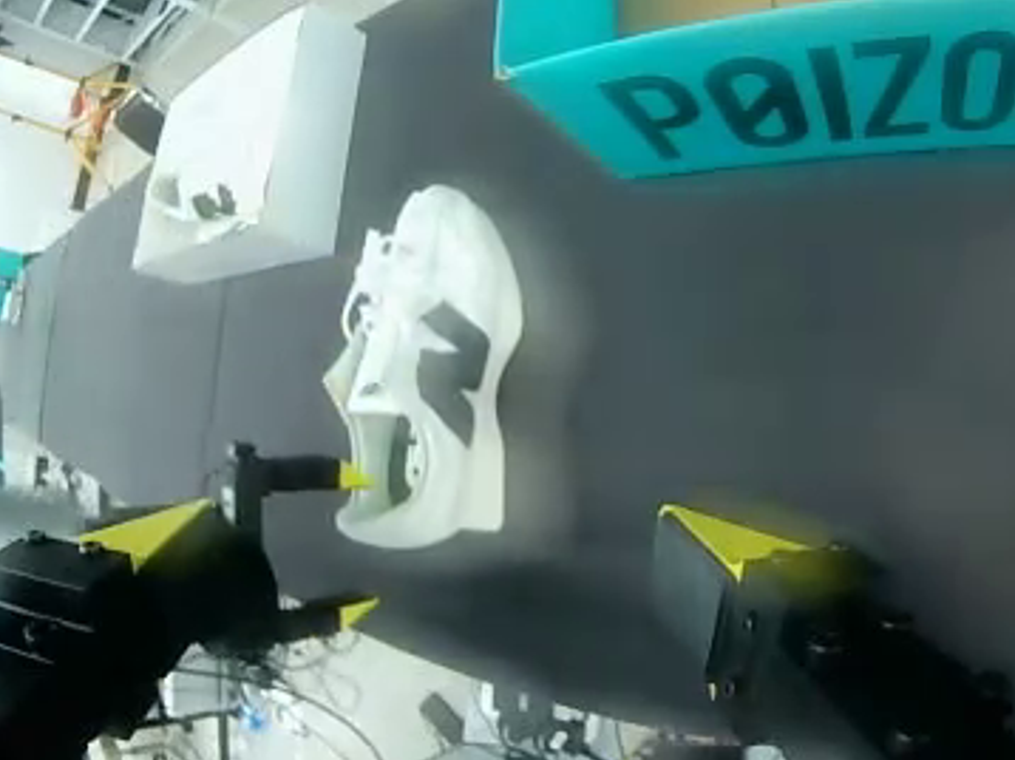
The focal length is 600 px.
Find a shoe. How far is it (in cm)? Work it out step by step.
Position in the image: (429, 319)
Endpoints: (403, 545), (438, 189)
Size in the image = sqrt((438 - 403)^2 + (545 - 189)^2) = 358 px
Actual size ≈ 27.8 cm
Distance = focal length * actual size / size in the image = 600 * 27.8 / 358 = 46.6 cm
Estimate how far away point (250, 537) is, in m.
0.33
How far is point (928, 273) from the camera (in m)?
0.27
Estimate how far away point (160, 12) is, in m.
3.92
